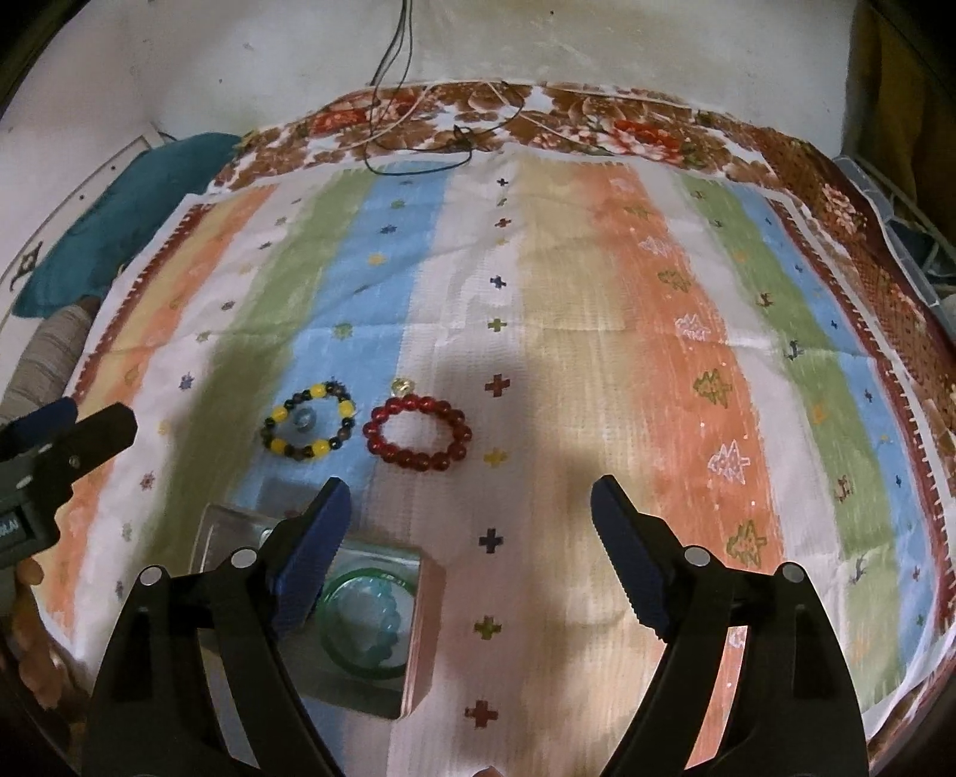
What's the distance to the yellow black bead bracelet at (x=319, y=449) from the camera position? 25.8 cm
